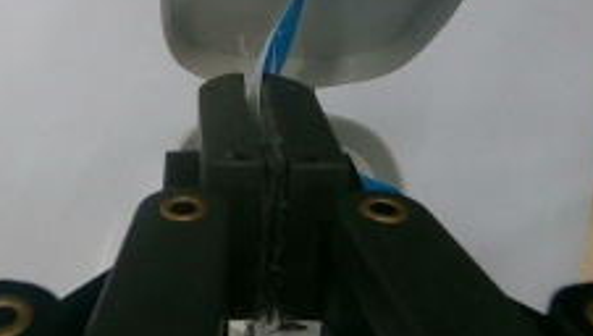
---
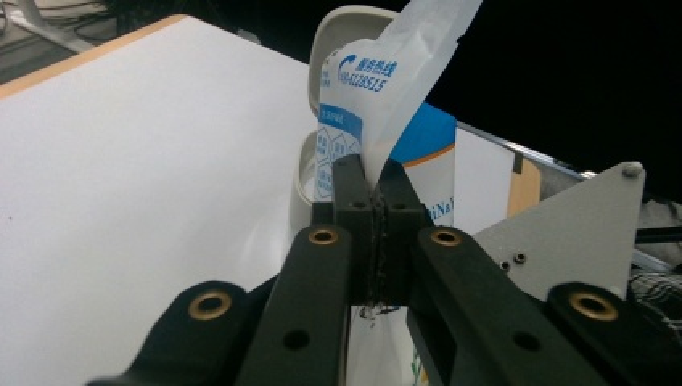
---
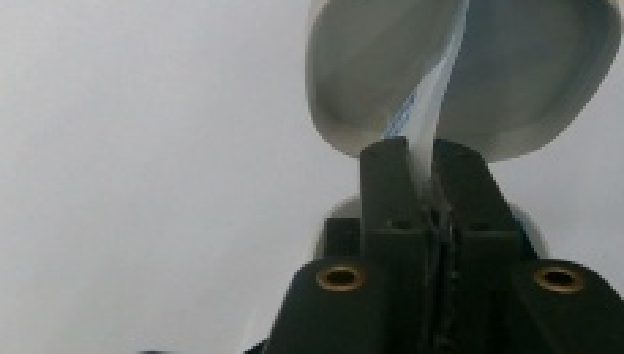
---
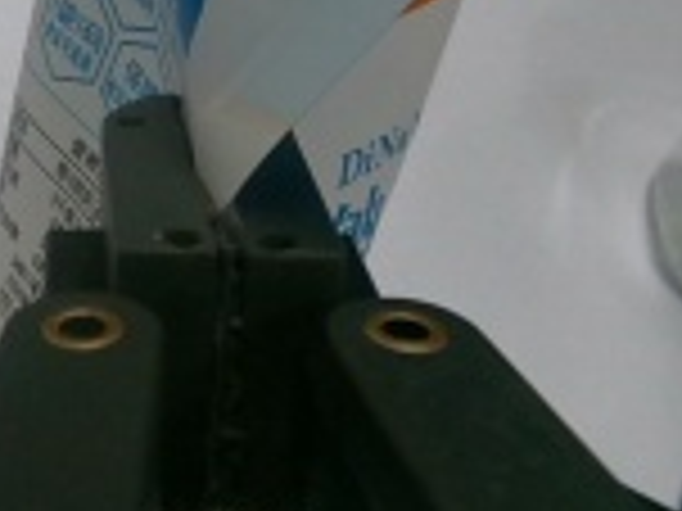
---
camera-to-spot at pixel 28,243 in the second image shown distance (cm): 26
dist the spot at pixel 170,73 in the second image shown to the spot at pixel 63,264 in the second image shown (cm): 26
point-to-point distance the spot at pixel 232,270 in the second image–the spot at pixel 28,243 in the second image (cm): 15
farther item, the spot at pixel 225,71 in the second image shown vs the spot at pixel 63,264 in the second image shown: spot at pixel 225,71 in the second image shown
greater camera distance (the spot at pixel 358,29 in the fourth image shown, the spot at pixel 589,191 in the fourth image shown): spot at pixel 589,191 in the fourth image shown
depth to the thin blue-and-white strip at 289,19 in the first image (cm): 15
